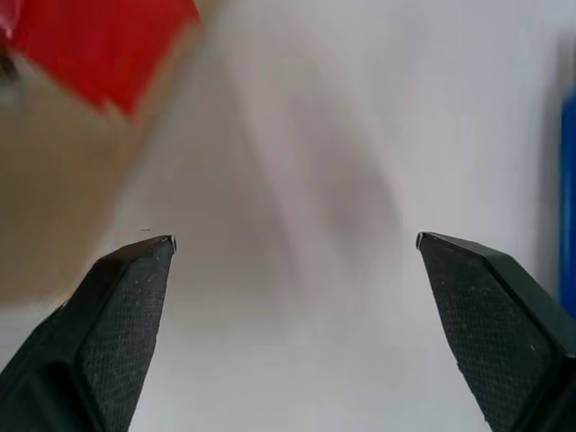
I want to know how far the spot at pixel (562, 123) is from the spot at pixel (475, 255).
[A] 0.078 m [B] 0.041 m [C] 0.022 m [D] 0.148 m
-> [A]
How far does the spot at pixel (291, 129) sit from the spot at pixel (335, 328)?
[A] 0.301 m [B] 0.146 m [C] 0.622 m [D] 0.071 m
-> [D]
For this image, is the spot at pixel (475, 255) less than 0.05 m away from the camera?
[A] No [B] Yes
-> [A]
